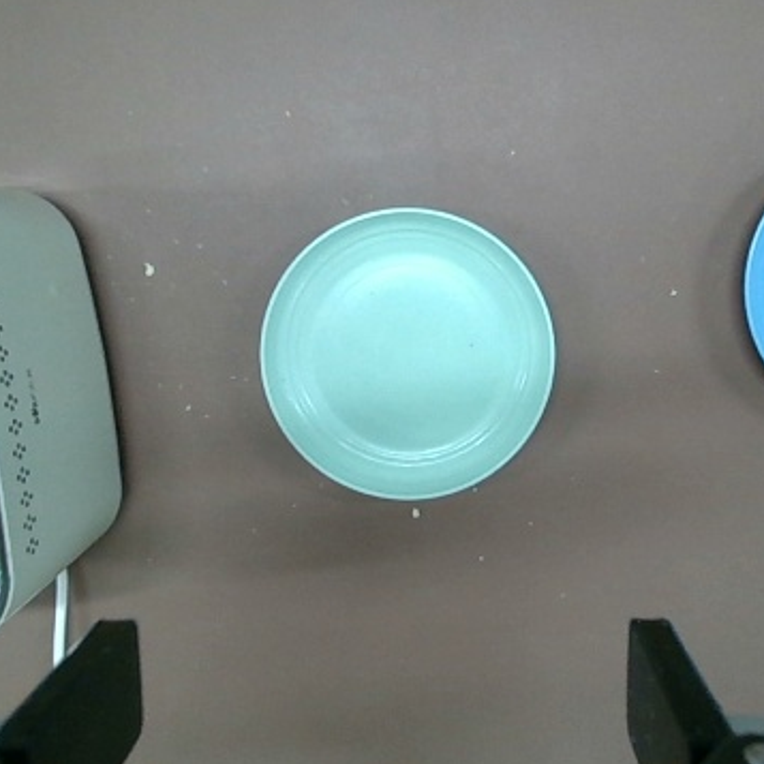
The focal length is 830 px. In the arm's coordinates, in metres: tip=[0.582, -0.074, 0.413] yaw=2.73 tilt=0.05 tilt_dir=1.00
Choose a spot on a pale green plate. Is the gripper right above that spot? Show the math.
Pale green plate: pixel (407, 354)
Going straight down, the gripper lands at: (429, 334)
Offset right in the image ~ -0.015 m
Offset up in the image ~ -0.013 m
Image right, in the arm's axes = (cos(yaw), sin(yaw)) = (cos(2.73), sin(2.73)) = (-0.916, 0.400)
Image up, in the arm's axes = (-sin(yaw), cos(yaw)) = (-0.400, -0.916)
Move = offset right * image right + offset up * image up = -0.015 * (-0.916, 0.400) + (-0.013) * (-0.400, -0.916) = (0.019, 0.006) m
New position = tip + move = (0.582, -0.074) + (0.019, 0.006) = (0.601, -0.068) m
Length of the move = sqrt(0.019**2 + 0.006**2) = 0.01992 m
Lined up (within 0.02 m)? 0.01992 < 0.02, so yes
